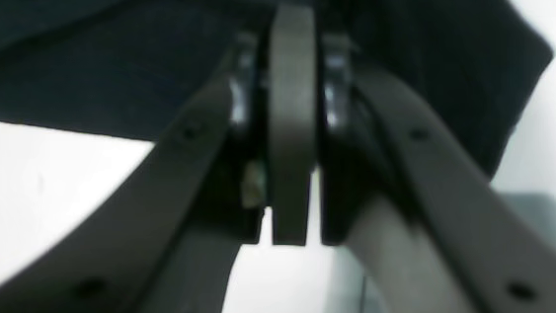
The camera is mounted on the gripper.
- distance camera point (x=52, y=166)
(in cm)
= 24.9
- How far into the scene is point (x=328, y=65), counting from the camera? (in cm)
= 9.7
- Determine the distance from point (x=52, y=166) to point (x=385, y=146). (in cm)
= 20.3
- At what distance from the camera does point (x=346, y=292) appear? (in cm)
= 20.0
- Could you estimate how far point (x=148, y=225) is from the camera? (in cm)
= 6.9
- what depth is point (x=426, y=177) at
(in cm)
= 7.5
